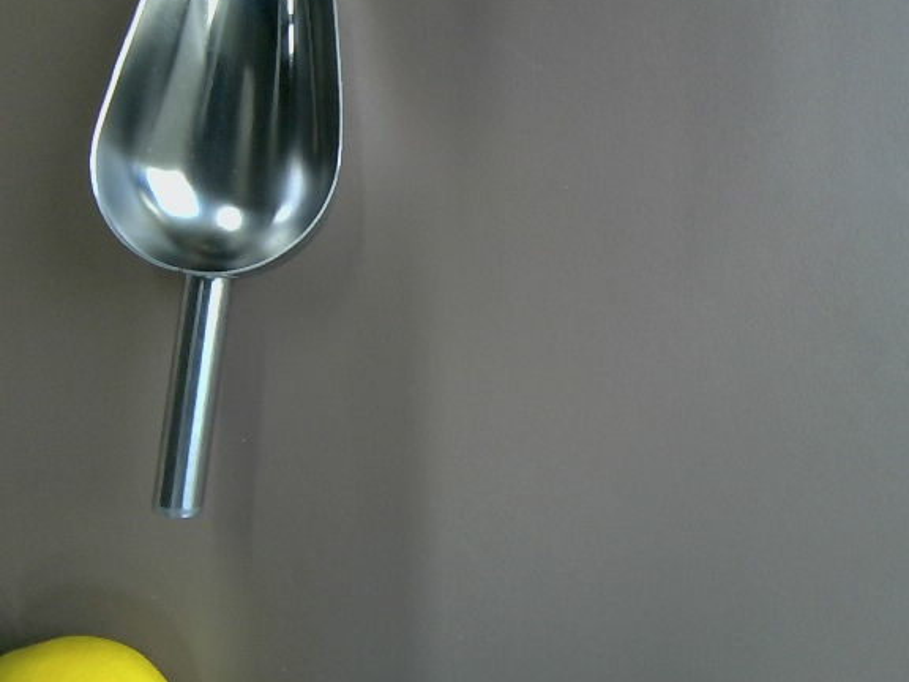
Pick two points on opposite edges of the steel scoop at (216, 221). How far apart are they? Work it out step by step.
Real span ≈ 7.9 cm
Endpoints: (91, 181), (295, 247)
Span in the image = √((295 − 91)² + (247 − 181)²) = 214 px
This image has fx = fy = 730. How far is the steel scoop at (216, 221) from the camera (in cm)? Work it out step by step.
Depth = focal length × real span ÷ span in the image = 730 × 7.9 ÷ 214 = 26.9 cm
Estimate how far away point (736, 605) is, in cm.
33.1
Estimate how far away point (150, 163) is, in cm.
28.3
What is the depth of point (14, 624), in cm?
35.1
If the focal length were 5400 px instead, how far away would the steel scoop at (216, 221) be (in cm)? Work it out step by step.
Depth = focal length × real span ÷ span in the image = 5400 × 7.9 ÷ 214 = 199.3 cm
